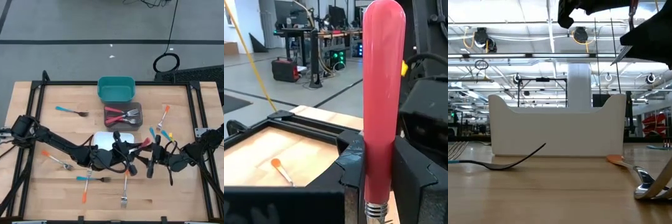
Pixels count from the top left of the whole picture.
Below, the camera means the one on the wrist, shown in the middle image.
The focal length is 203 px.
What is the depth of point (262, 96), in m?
3.27
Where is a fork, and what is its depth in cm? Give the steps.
Pixel: (383, 93)
Edges: (363, 111), (397, 112)
Size in pixels = √((397 − 363)² + (112 − 111)²) = 34 px
Real size ≈ 1.5 cm
Depth = focal length × real size ÷ size in pixels = 203 × 1.5 ÷ 34 = 9.0 cm
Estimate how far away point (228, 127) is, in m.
0.57
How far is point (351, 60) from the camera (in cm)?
600.2
